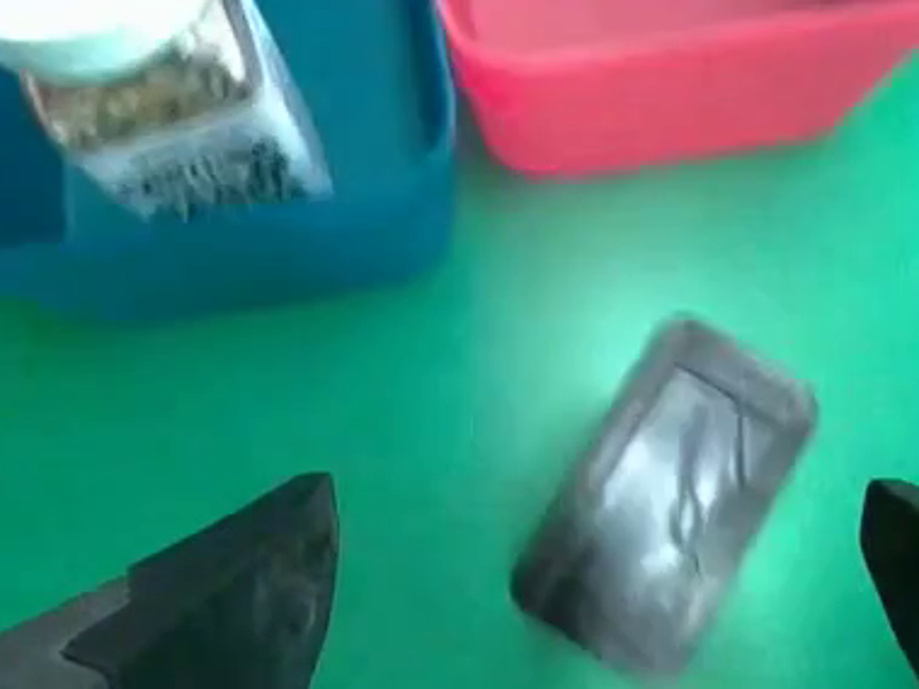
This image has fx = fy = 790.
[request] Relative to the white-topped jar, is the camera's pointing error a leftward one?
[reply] no
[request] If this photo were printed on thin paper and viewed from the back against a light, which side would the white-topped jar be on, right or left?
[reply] right
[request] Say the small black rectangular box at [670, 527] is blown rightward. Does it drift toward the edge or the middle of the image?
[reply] the edge
